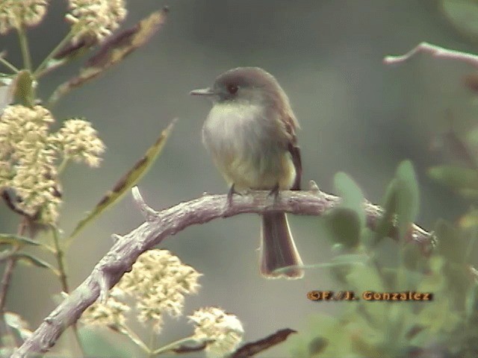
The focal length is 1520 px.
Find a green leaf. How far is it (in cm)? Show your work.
Position in the image: (126, 181)
Opposite edges: (69, 239), (174, 121)
Size in the image = sqrt((174 - 69)^2 + (239 - 121)^2) = 158 px
True size ≈ 9.8 cm
Depth = focal length * true size / size in the image = 1520 * 9.8 / 158 = 94.3 cm
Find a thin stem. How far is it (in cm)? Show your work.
Position in the image: (64, 279)
Opposite edges: (52, 225), (82, 355)
Size in the image = sqrt((82 - 52)^2 + (355 - 225)^2) = 133 px
True size ≈ 8.5 cm
Depth = focal length * true size / size in the image = 1520 * 8.5 / 133 = 97.1 cm
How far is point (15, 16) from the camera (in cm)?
95.6
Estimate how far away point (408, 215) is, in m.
0.77
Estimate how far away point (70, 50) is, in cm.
101.8
